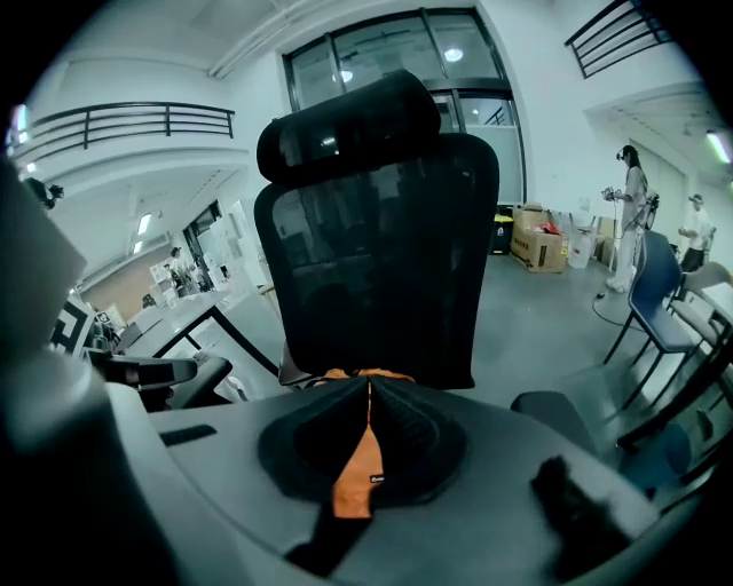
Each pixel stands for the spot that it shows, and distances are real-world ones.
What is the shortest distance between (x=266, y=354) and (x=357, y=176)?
158.7cm

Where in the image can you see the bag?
(354, 478)

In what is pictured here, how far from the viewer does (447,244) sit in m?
0.266

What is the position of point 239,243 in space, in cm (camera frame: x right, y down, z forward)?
(-253.6, -95.4, 282.3)

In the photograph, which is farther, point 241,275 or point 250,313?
point 241,275

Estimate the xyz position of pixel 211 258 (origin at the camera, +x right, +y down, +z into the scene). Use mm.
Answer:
(-4117, -884, 3488)

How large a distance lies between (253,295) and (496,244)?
4.072 meters

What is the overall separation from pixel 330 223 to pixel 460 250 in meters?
0.242

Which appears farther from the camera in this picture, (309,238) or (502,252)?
(502,252)

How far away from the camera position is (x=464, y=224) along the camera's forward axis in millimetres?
248

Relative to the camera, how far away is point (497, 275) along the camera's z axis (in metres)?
1.739

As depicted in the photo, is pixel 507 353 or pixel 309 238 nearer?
pixel 309 238

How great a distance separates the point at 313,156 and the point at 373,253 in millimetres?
224

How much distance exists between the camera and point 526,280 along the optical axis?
1.523 meters

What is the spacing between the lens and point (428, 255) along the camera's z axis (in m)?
0.282

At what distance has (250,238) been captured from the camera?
8.892 ft

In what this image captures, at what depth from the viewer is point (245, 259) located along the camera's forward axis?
9.653 feet

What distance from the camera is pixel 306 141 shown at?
25.1 centimetres
